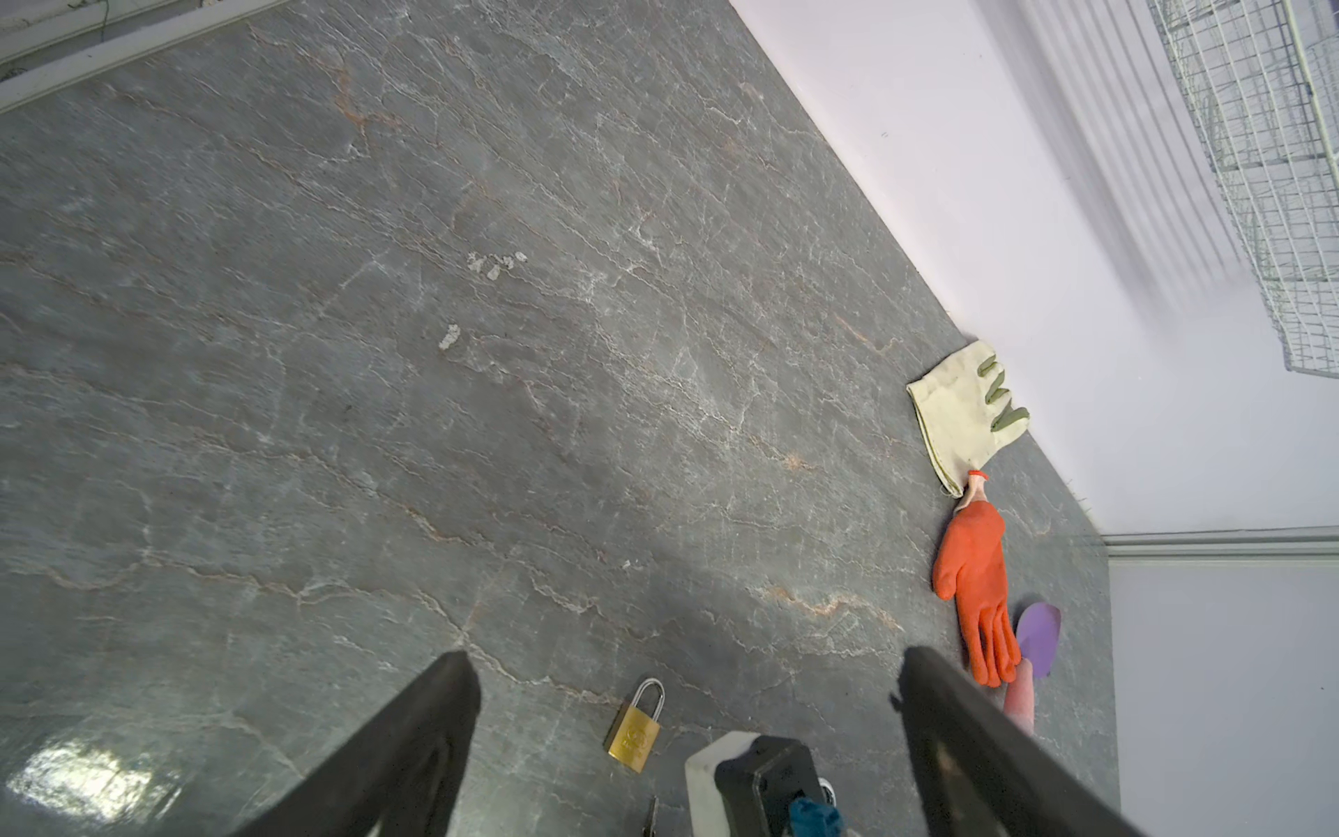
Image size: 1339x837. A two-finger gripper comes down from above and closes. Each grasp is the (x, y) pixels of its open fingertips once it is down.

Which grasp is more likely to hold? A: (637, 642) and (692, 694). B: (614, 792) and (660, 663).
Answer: B

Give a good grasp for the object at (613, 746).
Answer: [[605, 701], [663, 744]]

